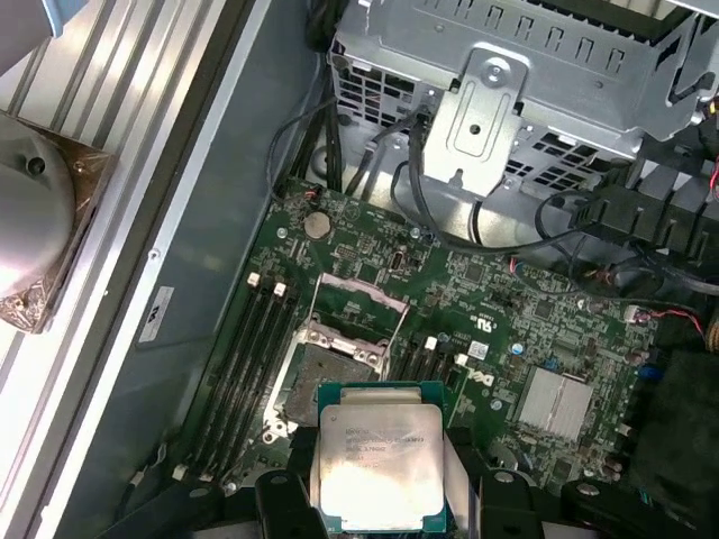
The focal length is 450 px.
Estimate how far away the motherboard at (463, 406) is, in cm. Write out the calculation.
Real span ≈ 30.9 cm
Edge pixels: (225, 318), (620, 464)
Span in the image = √((620 − 225)² + (464 − 318)²) = 421 px
Depth = focal length × real span ÷ span in the image = 450 × 30.9 ÷ 421 = 33.0 cm
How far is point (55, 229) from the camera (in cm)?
34.0
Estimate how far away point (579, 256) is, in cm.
34.4
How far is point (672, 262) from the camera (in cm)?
27.0
